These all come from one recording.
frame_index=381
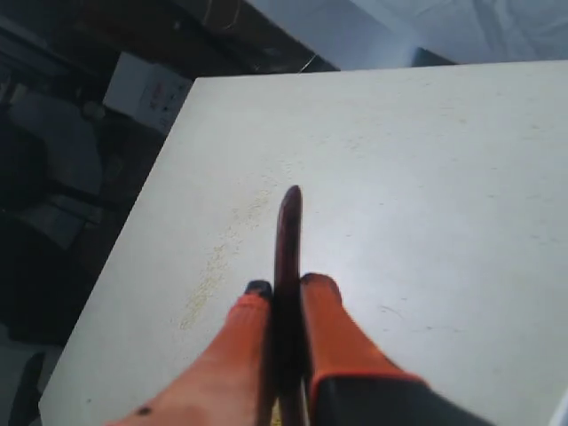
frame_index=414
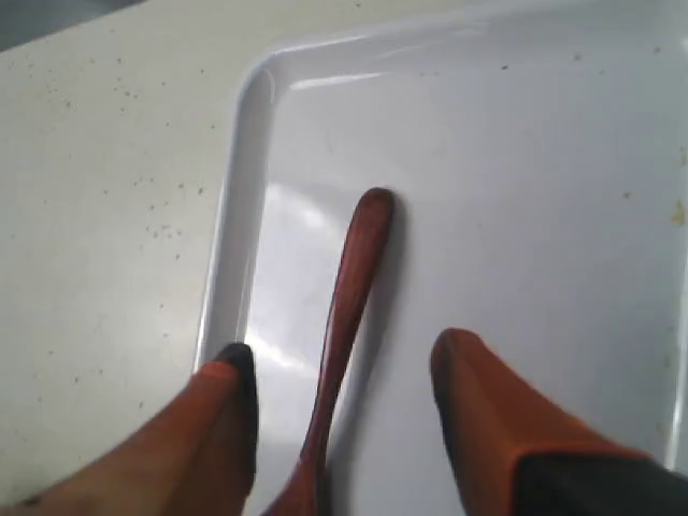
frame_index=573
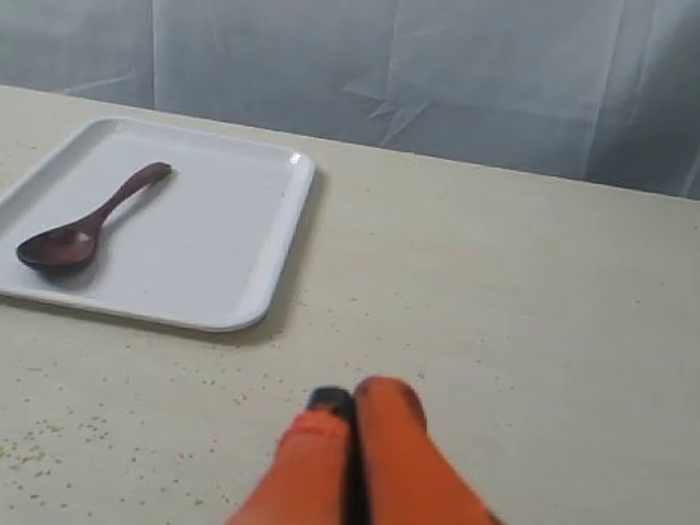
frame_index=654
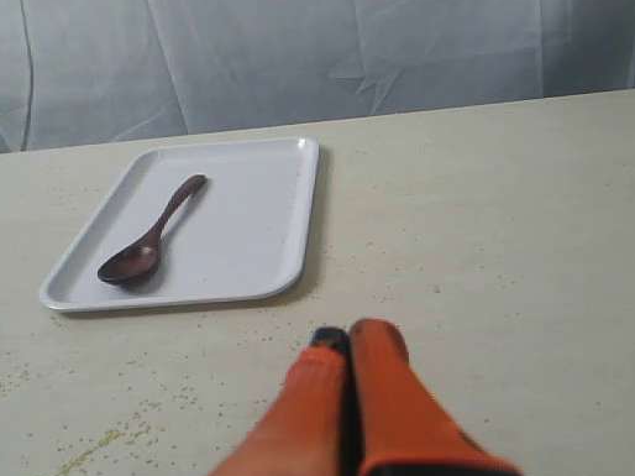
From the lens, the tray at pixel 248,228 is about 51cm away.
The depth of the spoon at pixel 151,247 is 49cm.
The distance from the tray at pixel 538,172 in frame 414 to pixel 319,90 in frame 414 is 10cm.
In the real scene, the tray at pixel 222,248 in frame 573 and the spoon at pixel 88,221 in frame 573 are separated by 9cm, point to point.
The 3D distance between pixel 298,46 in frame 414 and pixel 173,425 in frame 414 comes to 18cm.
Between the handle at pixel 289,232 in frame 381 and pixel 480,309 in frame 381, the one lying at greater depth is pixel 480,309 in frame 381.
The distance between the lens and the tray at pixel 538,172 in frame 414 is 17cm.
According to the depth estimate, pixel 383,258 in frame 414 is 20cm from the camera.
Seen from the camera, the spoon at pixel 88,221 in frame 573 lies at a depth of 48cm.
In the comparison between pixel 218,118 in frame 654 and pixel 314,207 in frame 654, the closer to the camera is pixel 314,207 in frame 654.
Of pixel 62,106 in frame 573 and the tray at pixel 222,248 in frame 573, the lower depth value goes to the tray at pixel 222,248 in frame 573.
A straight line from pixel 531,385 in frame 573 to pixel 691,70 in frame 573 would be 47cm long.
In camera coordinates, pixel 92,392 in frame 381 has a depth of 71cm.
